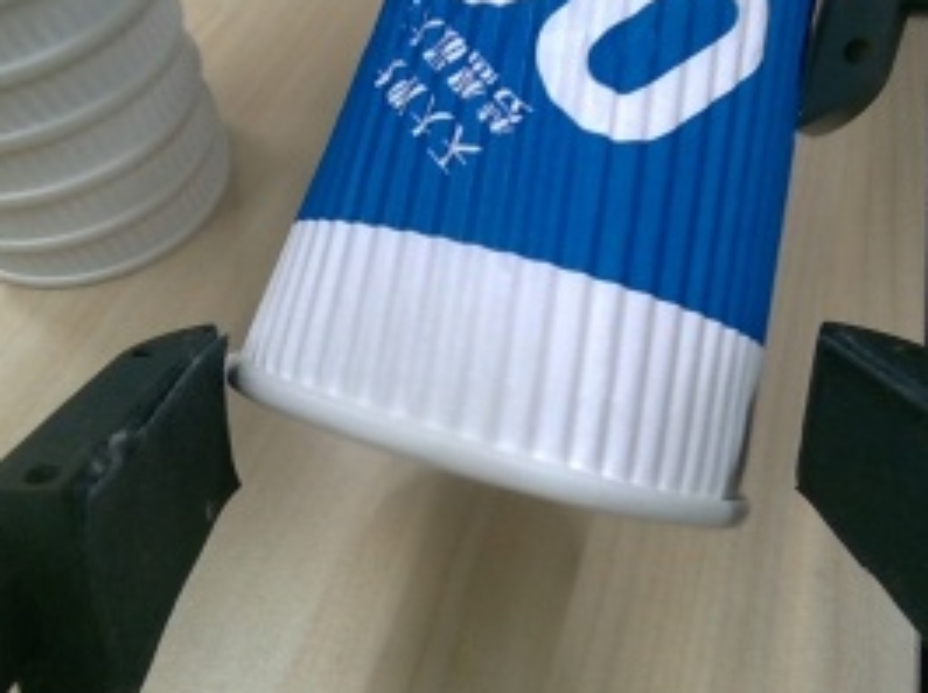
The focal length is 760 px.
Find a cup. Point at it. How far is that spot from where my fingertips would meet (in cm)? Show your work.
Where the fingertips would meet: at (510, 362), depth ≈ 11.2 cm
Cup: at (509, 323), depth ≈ 8.2 cm
Forward = object depth − fingertip depth = 8.2 − 11.2 = -3.0 cm
Right of the fingertips ≈ -0.3 cm
Down from the fingertips ≈ -0.6 cm
Total distance = √(forward² + right² + down²) = √((-3.0)² + (-0.3)² + (-0.6)²) = 3.1 cm
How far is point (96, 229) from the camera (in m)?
0.18
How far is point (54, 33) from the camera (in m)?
0.15
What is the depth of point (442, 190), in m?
0.09
